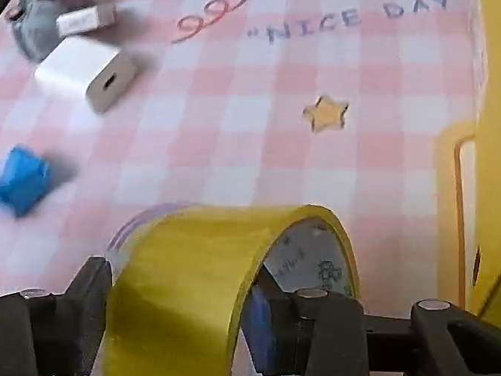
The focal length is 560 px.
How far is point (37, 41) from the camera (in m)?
0.397
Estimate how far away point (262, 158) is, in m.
0.305
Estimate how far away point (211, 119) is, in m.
0.333
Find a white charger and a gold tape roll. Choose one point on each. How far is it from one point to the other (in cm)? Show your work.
White charger: at (87, 70), depth ≈ 35.4 cm
Gold tape roll: at (179, 296), depth ≈ 12.1 cm
Gap across the image ≈ 9.5 cm
Depth gap = 35.4 - 12.1 = 23.3 cm
Distance = sqrt(gap across the image^2 + depth gap^2) = sqrt(9.5^2 + 23.3^2) = 25.2 cm
